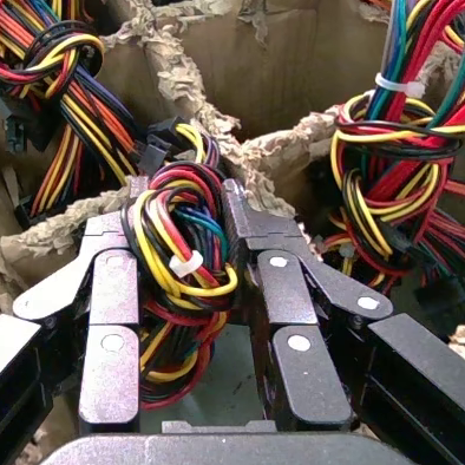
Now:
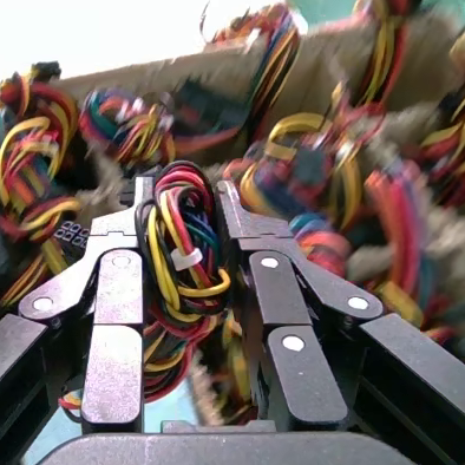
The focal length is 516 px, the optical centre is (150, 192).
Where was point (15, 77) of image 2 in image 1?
out of view
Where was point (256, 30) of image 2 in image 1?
out of view
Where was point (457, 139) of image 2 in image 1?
out of view
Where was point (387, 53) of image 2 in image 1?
out of view
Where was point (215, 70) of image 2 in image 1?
out of view
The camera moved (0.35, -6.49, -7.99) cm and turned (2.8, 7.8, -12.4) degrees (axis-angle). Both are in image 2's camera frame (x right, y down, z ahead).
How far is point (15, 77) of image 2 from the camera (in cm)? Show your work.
Match in image 1: out of view, so can't triangulate
Depth: about 30.4 cm
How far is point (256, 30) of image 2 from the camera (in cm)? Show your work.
Match in image 1: out of view, so can't triangulate
Depth: about 37.6 cm
